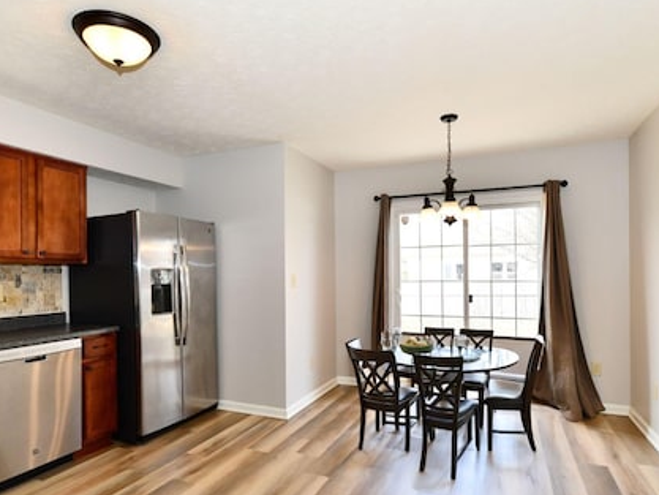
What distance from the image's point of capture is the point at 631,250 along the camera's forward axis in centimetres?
418

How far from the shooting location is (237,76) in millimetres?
2890

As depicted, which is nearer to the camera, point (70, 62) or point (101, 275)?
point (70, 62)

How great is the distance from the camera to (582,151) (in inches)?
177

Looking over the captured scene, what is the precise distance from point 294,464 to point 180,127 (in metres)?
2.88

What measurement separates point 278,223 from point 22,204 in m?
2.05

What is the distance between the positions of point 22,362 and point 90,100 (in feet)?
6.18

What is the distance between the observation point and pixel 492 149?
461 cm

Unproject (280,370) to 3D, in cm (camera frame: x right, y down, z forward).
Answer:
(-47, 120, 413)

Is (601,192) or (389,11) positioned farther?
(601,192)

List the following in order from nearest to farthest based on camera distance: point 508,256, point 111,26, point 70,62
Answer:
1. point 111,26
2. point 70,62
3. point 508,256

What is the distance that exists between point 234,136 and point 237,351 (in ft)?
6.78

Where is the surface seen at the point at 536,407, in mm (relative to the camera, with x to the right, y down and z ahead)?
(2069, 1606, 4276)

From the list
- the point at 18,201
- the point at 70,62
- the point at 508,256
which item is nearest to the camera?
the point at 70,62

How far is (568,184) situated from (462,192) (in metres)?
1.02

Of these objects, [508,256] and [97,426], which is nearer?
[97,426]

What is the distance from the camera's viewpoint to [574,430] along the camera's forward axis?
12.1ft

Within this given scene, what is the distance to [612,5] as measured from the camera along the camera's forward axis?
7.14ft

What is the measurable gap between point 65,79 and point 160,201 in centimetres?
209

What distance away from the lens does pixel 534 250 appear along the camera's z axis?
465 cm

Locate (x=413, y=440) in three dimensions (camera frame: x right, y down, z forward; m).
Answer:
(0.70, 1.61, 3.52)

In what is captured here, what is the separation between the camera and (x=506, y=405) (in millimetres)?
3212

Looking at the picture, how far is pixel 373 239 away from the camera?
5272mm
